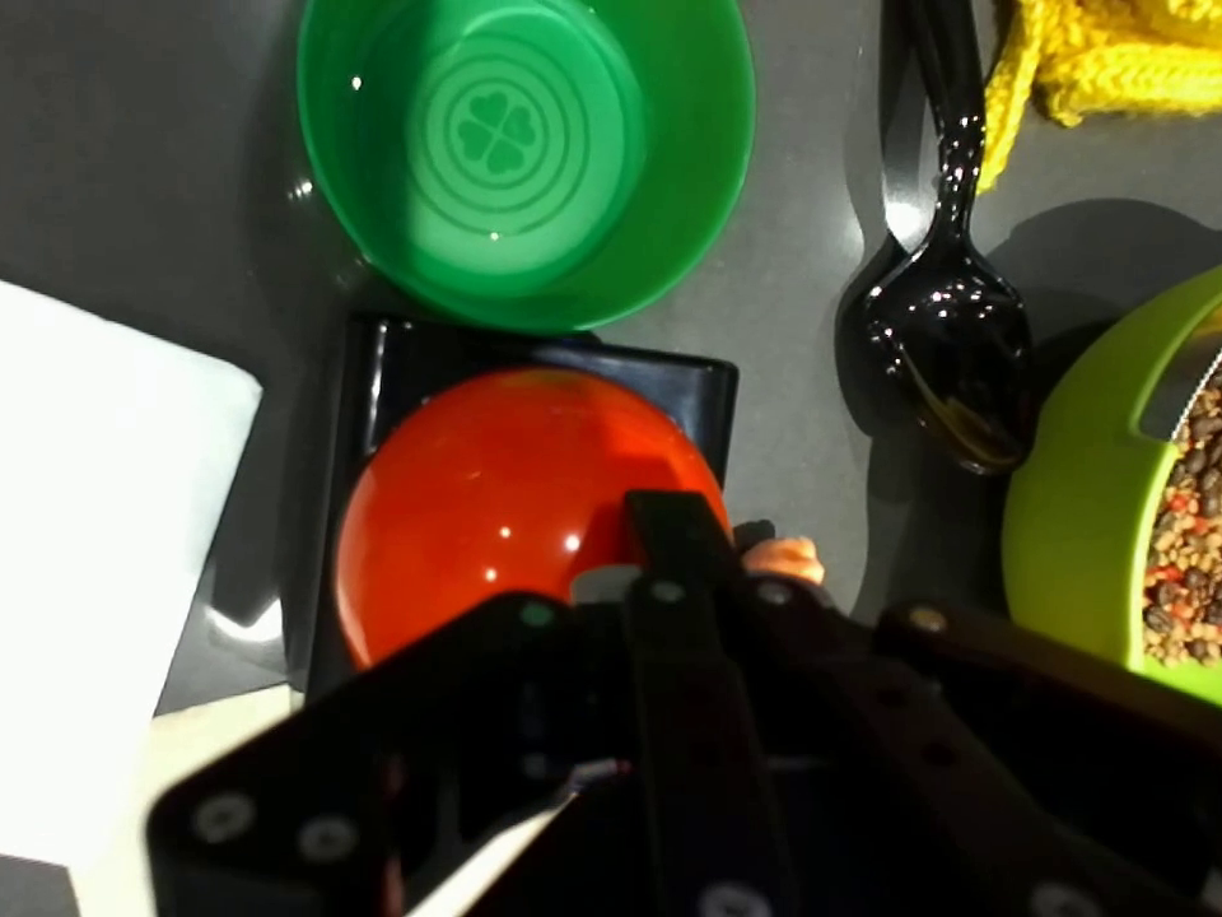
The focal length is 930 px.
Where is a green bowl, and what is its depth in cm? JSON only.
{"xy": [528, 125], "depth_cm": 27.9}
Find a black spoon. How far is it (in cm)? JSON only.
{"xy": [946, 326], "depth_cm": 30.1}
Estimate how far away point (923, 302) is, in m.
0.30
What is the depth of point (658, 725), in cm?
9.3
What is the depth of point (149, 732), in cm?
27.6
